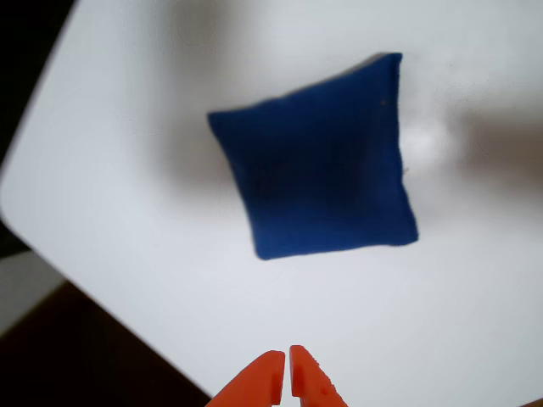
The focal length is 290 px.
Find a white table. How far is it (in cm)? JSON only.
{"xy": [475, 321], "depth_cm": 22.7}
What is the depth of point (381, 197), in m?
0.20
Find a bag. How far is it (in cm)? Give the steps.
Position in the image: (319, 165)
Opposite edges: (304, 88), (358, 248)
Apparent span = √((358 - 304)² + (248 - 88)²) = 169 px
Real span ≈ 11.9 cm
Distance = focal length × real span / apparent span = 290 × 11.9 / 169 = 20.4 cm
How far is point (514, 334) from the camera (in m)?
0.23
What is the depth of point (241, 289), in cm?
25.4
